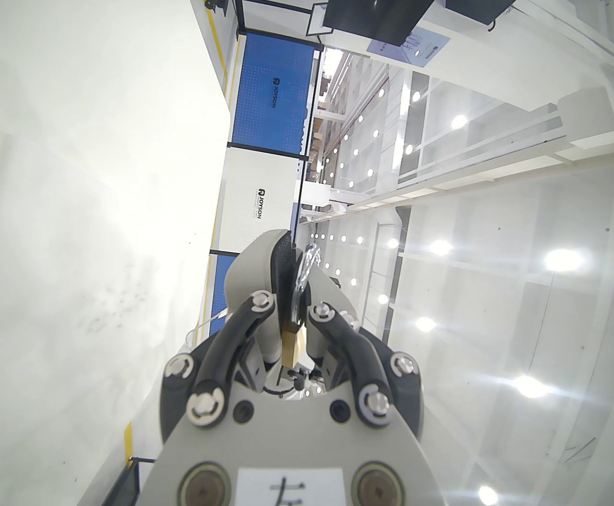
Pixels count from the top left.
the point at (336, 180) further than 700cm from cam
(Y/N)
Y
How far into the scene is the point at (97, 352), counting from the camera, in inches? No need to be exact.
~9in
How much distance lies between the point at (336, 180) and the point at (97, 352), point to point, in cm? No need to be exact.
~1065cm
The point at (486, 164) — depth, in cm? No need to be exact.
~481cm
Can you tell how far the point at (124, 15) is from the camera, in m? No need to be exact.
~0.17m
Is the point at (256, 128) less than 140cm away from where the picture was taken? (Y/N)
N
